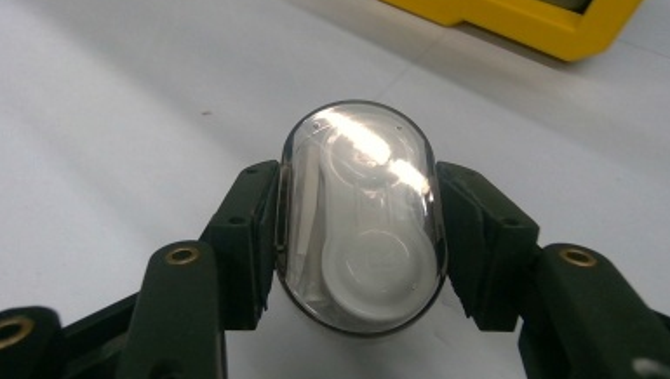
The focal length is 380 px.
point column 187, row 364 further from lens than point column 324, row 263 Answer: No
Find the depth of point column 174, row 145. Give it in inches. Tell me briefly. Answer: It's about 6.4 inches away.
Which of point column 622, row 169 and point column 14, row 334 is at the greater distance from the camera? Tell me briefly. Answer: Point column 622, row 169, it's more distant.
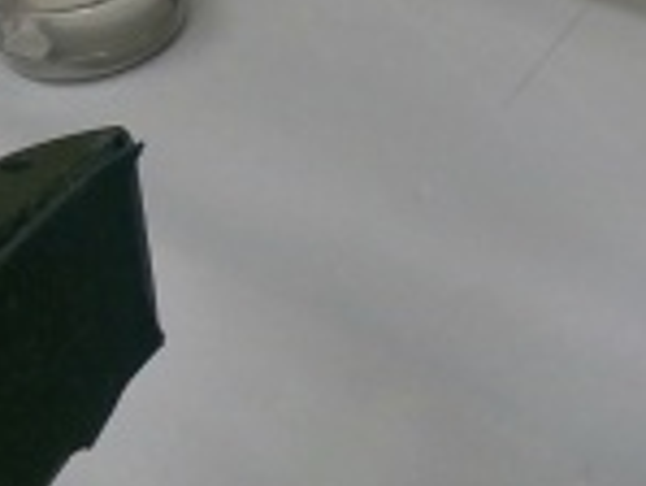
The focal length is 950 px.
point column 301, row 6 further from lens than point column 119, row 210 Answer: Yes
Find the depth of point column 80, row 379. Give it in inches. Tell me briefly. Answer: It's about 3.2 inches away.
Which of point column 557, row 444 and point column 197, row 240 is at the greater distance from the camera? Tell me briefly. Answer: Point column 197, row 240, it's more distant.
